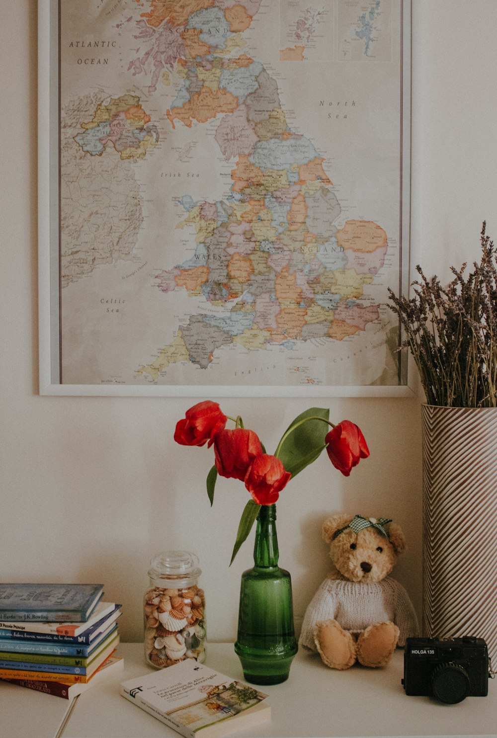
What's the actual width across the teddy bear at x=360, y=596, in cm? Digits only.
13.9
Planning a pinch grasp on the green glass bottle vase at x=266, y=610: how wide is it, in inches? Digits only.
2.8
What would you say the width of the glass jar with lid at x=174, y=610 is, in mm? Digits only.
84
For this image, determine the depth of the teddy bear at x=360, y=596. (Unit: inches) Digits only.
50.6
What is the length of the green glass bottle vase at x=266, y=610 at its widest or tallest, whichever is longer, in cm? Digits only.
24.0
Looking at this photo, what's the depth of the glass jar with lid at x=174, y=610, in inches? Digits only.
48.1
